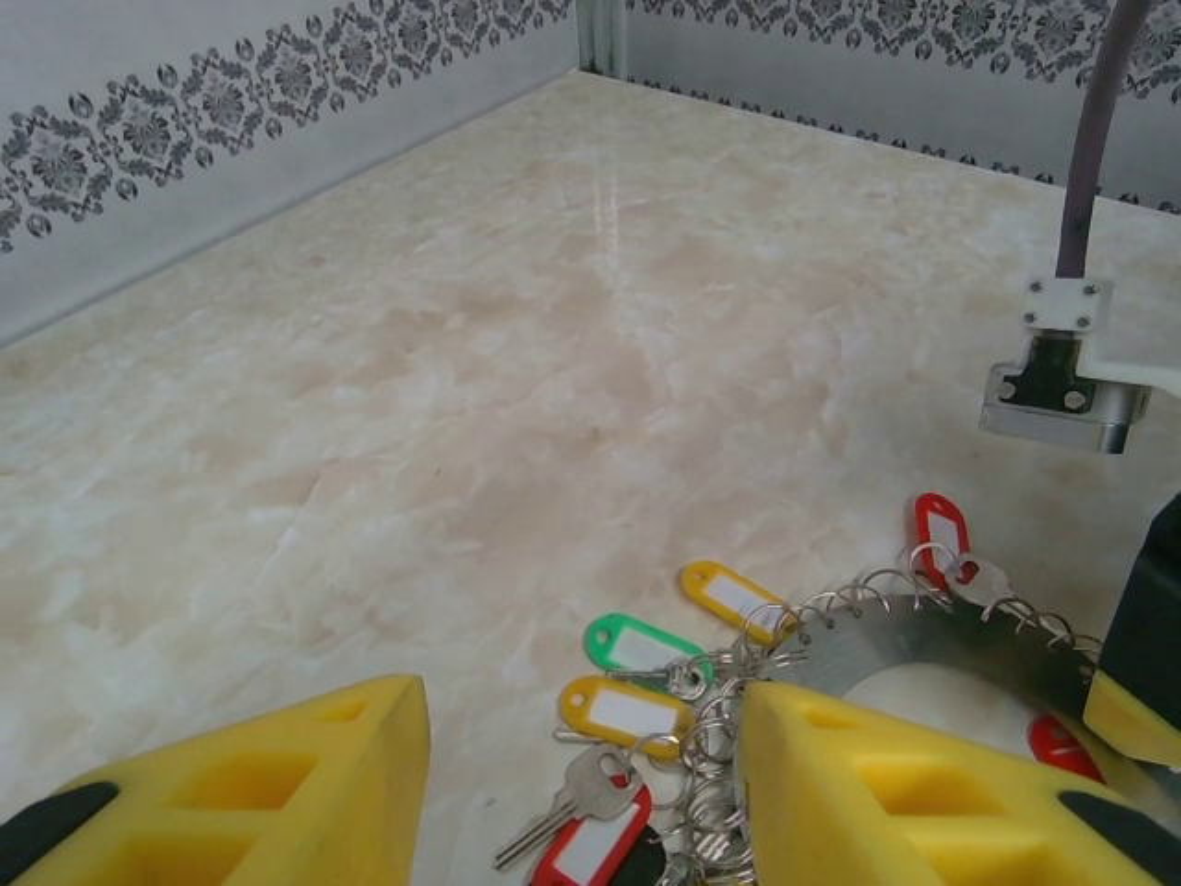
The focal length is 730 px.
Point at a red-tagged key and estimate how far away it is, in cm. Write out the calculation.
Location: (587, 850)
Endpoints: (570, 823), (623, 857)
Size in the image = sqrt((623 - 570)**2 + (857 - 823)**2) = 63 px
True size ~ 1.9 cm
Distance from the camera = focal length * true size / size in the image = 730 * 1.9 / 63 = 22.0 cm
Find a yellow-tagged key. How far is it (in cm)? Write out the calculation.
Location: (711, 586)
Endpoints: (684, 567), (775, 624)
Size in the image = sqrt((775 - 684)**2 + (624 - 567)**2) = 107 px
True size ~ 4.1 cm
Distance from the camera = focal length * true size / size in the image = 730 * 4.1 / 107 = 28.0 cm
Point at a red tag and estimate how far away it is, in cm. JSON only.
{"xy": [942, 525], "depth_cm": 30.2}
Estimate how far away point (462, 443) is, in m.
0.361
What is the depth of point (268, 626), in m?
0.295
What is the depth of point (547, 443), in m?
0.357
